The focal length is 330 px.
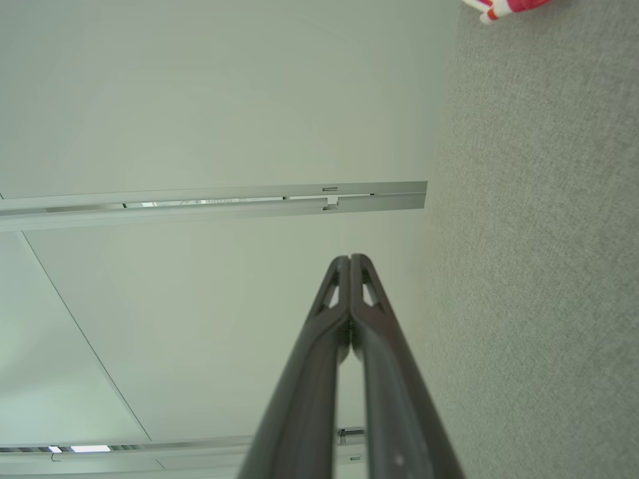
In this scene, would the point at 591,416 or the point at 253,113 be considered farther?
the point at 253,113

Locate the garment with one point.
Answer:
(506, 8)

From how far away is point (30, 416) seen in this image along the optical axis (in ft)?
3.928

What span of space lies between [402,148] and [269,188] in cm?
31.8

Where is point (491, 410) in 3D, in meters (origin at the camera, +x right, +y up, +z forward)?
(0.129, -0.128, 0.237)

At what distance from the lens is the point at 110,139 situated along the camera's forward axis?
722mm

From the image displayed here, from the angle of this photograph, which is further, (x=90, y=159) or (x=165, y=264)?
(x=165, y=264)

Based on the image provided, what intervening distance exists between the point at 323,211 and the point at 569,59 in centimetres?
66.4

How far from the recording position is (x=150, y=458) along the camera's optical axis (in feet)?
4.374

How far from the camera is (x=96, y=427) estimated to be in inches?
50.27

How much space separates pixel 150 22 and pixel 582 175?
73.5 centimetres

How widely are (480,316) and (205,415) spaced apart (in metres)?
1.299

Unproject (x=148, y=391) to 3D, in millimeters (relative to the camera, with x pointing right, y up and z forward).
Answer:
(-589, -527, 1163)

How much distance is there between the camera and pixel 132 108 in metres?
0.687

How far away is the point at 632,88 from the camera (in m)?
0.120

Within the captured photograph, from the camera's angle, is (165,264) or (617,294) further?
(165,264)

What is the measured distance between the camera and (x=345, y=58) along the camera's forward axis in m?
0.632

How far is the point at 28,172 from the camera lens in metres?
0.759
